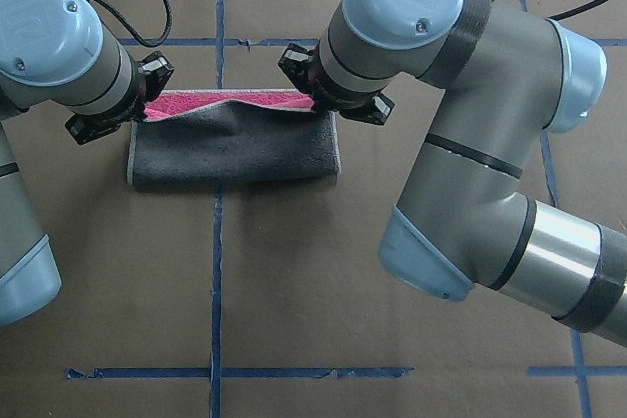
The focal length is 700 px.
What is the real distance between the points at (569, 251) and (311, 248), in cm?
34.9
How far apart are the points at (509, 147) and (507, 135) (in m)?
0.009
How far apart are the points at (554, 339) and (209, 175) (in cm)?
42.5
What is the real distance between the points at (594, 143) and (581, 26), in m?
0.159
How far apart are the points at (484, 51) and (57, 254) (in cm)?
52.4
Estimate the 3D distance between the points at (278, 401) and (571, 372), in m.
0.321
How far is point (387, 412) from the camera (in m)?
0.742
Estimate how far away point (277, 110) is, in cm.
83.6
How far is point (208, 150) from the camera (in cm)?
83.1
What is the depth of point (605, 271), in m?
0.485
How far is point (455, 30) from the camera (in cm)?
49.5
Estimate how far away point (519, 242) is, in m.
0.496
